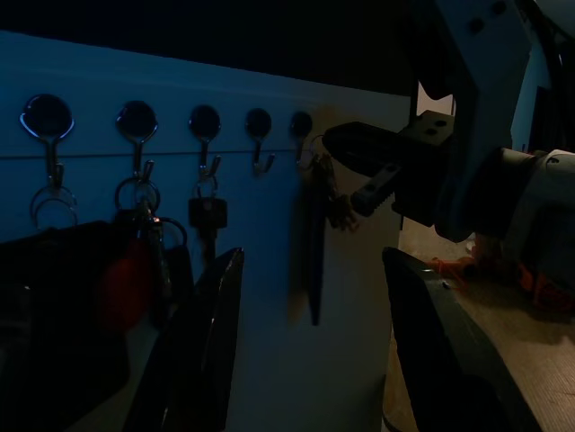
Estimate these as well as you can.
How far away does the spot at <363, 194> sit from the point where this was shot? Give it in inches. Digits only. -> 7.1
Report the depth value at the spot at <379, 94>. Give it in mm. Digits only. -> 313
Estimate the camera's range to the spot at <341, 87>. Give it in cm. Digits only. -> 27.8
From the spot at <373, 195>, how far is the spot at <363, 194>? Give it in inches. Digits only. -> 0.2
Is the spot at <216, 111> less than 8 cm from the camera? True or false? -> False.
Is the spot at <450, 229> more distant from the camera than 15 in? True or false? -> False.
